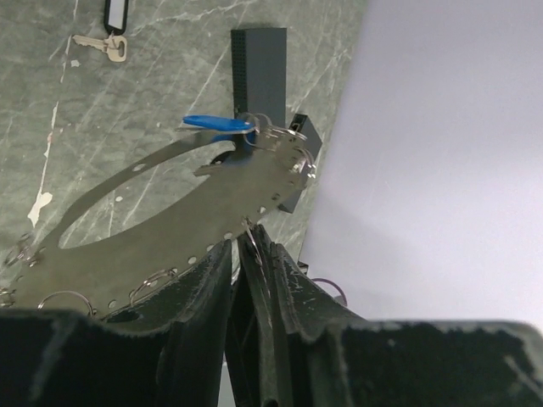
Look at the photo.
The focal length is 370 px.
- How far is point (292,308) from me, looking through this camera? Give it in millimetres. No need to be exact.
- 82 mm
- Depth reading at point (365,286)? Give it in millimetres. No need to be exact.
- 830 mm
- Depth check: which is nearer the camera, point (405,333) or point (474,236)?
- point (405,333)
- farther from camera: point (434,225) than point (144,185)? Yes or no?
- yes
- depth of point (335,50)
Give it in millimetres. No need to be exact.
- 737 mm
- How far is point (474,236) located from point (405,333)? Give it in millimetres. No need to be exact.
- 797 mm
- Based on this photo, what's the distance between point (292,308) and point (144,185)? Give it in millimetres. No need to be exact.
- 376 mm
